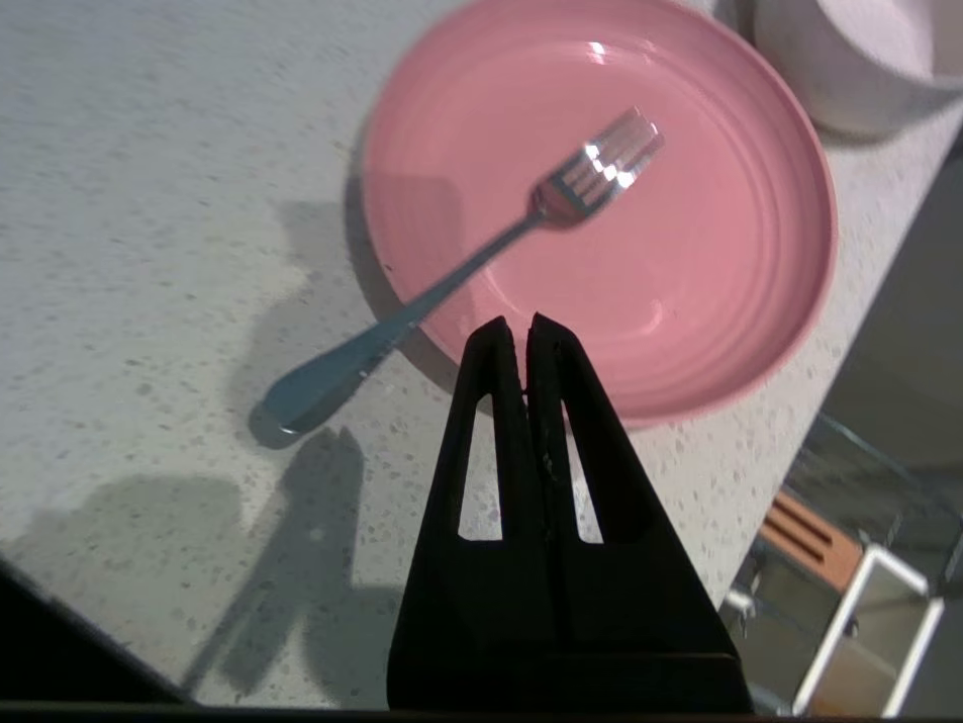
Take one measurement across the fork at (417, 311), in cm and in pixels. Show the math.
Physical size ≈ 20.3 cm
Edges: (265, 429), (656, 128)
Size in the image = √((656 - 265)² + (429 - 128)²) = 493 px
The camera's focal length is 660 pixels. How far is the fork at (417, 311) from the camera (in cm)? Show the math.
Depth = focal length · physical size / size in the image = 660 · 20.3 / 493 = 27.2 cm
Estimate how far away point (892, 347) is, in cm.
62.2
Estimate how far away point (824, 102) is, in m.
0.291
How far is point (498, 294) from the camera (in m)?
0.261
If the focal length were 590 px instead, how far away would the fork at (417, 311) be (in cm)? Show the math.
Depth = focal length · physical size / size in the image = 590 · 20.3 / 493 = 24.3 cm
